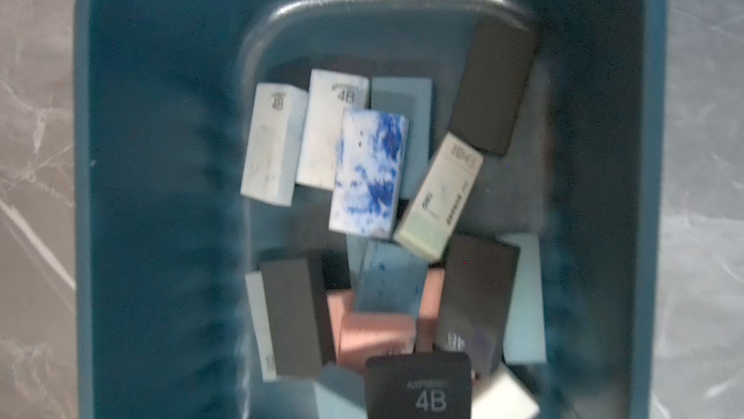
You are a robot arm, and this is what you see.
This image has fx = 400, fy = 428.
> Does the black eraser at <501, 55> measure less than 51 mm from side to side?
Yes
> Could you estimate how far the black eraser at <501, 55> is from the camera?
153 mm
